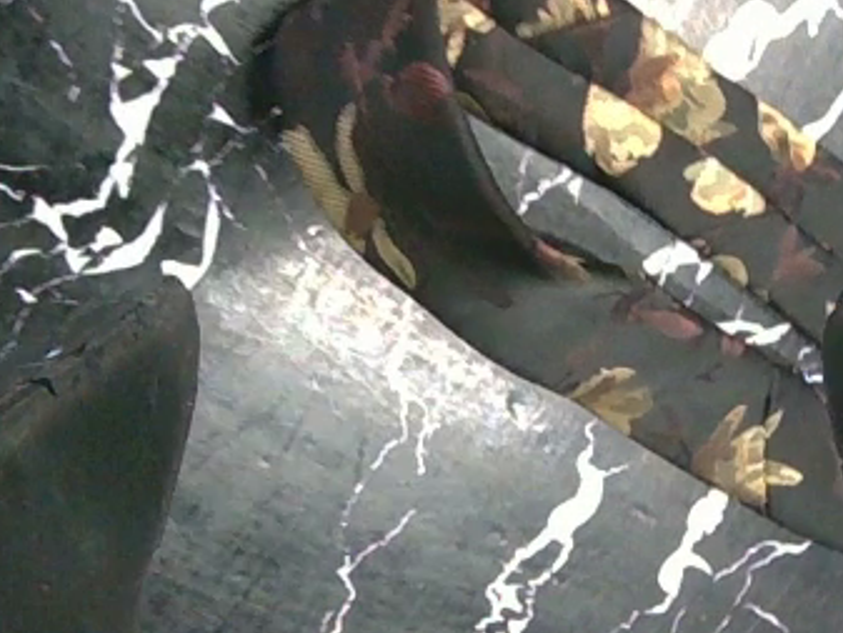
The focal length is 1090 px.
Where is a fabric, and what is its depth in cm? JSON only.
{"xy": [641, 106], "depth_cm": 21.8}
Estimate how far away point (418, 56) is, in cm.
16.7
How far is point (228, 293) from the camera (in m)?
0.208
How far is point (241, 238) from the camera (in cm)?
20.6
